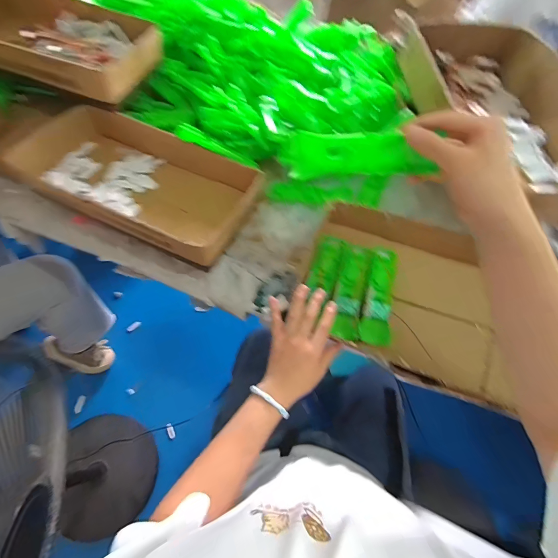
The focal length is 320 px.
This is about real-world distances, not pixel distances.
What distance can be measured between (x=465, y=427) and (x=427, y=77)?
102.6 cm

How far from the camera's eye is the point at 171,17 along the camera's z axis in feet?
2.461

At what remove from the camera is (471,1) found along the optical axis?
1.097 meters

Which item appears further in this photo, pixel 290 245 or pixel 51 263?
pixel 51 263

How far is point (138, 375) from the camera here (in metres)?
1.317

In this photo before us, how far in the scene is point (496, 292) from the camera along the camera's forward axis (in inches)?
13.39

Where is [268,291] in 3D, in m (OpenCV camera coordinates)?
(-0.021, 0.023, 0.574)

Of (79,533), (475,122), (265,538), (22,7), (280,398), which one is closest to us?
(265,538)

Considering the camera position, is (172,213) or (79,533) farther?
(79,533)

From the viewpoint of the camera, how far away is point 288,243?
0.582 metres

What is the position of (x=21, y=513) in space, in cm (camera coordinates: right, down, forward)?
(-25.5, 23.1, 29.5)

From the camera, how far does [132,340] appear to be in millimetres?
1317

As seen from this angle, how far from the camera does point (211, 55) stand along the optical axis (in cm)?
69.9

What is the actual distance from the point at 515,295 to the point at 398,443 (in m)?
0.445

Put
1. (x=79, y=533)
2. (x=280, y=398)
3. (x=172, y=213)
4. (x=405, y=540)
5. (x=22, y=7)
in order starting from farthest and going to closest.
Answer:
(x=79, y=533) → (x=22, y=7) → (x=172, y=213) → (x=280, y=398) → (x=405, y=540)

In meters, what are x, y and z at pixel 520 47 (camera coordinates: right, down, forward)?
(0.437, -0.419, 0.602)

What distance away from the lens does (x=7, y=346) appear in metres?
0.930

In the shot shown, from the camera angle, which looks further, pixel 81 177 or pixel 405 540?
pixel 81 177

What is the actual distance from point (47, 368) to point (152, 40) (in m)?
1.025

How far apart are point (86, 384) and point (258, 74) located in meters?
1.167

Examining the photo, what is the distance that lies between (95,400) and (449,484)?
128.3 centimetres

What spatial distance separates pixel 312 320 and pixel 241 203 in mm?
258

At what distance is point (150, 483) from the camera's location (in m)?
1.009
